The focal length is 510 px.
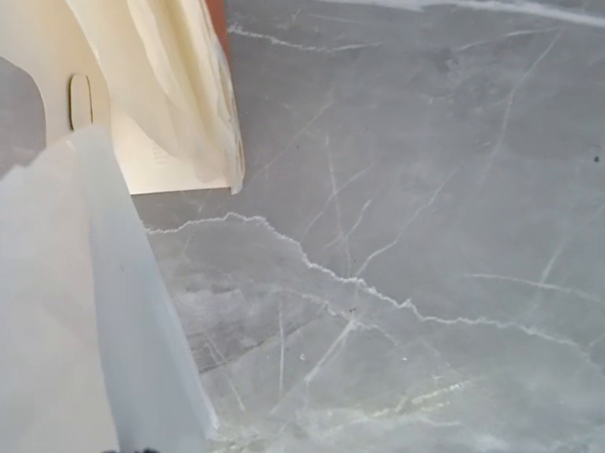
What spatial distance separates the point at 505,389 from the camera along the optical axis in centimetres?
22.2

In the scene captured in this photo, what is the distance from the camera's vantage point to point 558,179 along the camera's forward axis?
224 mm

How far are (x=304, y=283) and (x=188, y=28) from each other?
0.378 feet

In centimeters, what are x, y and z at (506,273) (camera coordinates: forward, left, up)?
(22.2, -7.0, -1.5)

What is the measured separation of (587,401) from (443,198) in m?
0.08

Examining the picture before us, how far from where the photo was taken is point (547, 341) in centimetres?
22.3

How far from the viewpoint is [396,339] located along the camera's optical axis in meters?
0.22

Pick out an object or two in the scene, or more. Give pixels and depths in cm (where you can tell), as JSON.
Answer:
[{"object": "grey marble tabletop", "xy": [491, 260], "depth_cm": 22.2}, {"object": "white paper coffee filter", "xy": [51, 313]}]

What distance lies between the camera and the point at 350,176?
0.712 feet

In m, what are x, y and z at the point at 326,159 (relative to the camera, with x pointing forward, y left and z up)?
(0.216, -0.008, 0.026)

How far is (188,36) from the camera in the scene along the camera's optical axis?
0.13 m

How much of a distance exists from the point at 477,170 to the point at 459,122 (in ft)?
0.06

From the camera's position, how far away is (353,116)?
21.7cm

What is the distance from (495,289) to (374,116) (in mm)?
74

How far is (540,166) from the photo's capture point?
22.4cm
